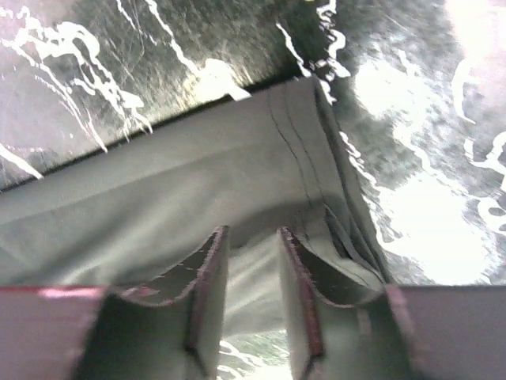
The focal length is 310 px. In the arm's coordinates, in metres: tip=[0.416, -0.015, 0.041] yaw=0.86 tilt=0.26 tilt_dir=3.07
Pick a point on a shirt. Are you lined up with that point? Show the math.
Shirt: pixel (158, 206)
Going straight down, the gripper lands at: (262, 191)
Offset right in the image ≈ -0.066 m
Offset up in the image ≈ -0.018 m
Image right, in the arm's axes = (cos(yaw), sin(yaw)) = (cos(0.86), sin(0.86)) = (0.652, 0.758)
Image up, in the arm's axes = (-sin(yaw), cos(yaw)) = (-0.758, 0.652)
Move = offset right * image right + offset up * image up = -0.066 * (0.652, 0.758) + (-0.018) * (-0.758, 0.652) = (-0.029, -0.062) m
Goal = tip + move = (0.416, -0.015) + (-0.029, -0.062) = (0.387, -0.077) m
Length of the move = sqrt((-0.029)^2 + (-0.062)^2) = 0.068 m
Lined up (within 0.02 m)? 0.068 >= 0.02, so no
